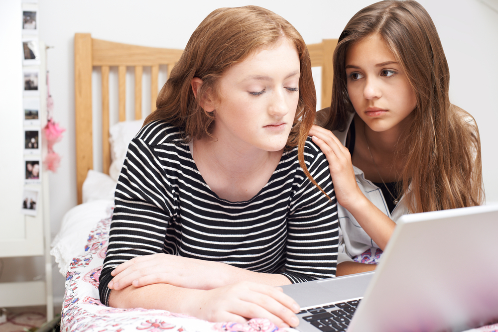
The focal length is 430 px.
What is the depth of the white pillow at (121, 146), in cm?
201.6
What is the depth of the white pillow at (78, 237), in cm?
156.9
